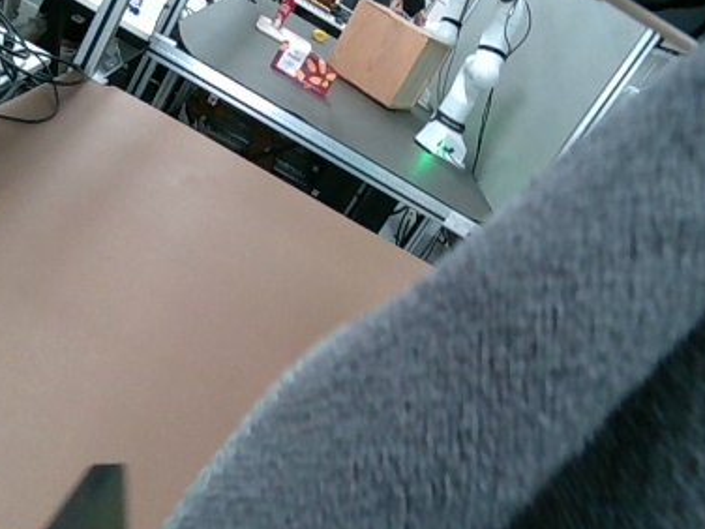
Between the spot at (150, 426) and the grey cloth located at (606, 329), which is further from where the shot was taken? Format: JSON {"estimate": "spot at (150, 426)"}
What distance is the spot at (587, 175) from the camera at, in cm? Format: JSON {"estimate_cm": 11.4}
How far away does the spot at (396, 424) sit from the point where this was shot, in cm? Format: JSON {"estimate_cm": 11.0}
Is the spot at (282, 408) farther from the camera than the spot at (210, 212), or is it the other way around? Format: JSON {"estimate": "spot at (210, 212)"}
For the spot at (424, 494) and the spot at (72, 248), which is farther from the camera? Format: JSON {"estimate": "spot at (72, 248)"}
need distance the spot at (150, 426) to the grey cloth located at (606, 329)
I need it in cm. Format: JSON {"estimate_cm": 62.9}
